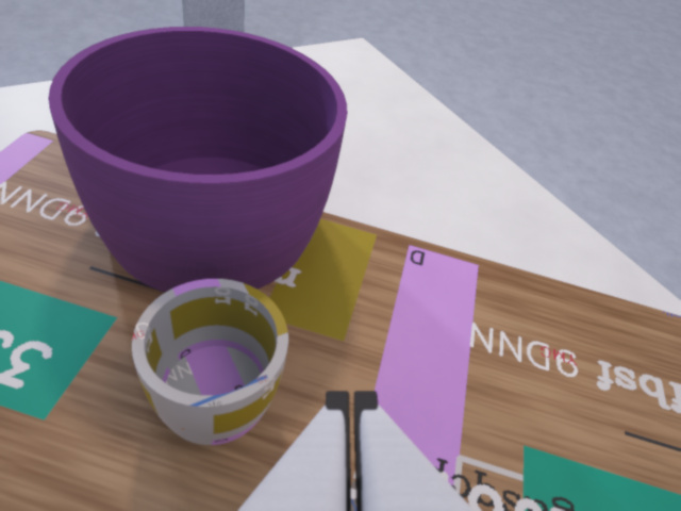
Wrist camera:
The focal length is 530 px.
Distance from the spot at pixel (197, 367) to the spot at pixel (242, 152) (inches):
6
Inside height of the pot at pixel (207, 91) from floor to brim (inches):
3
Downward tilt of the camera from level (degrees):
46
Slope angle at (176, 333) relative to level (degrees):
83
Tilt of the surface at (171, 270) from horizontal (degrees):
81
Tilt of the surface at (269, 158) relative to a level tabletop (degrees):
76
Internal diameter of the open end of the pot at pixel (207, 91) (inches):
4
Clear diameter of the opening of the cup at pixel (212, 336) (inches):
2
